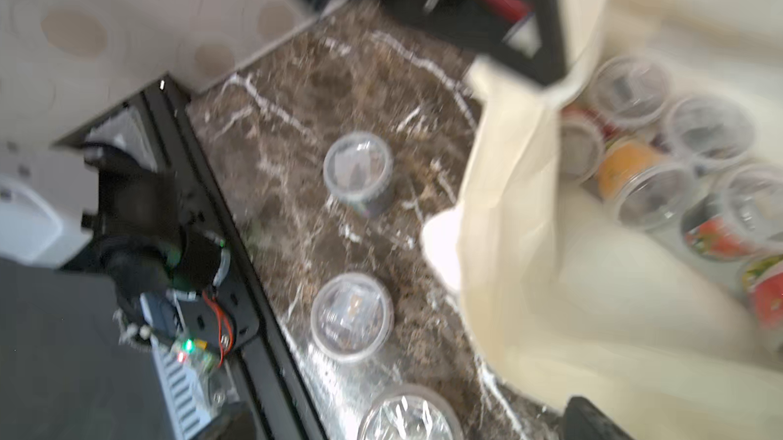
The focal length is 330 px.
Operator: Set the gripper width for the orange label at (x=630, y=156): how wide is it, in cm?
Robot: Approx. 3 cm.
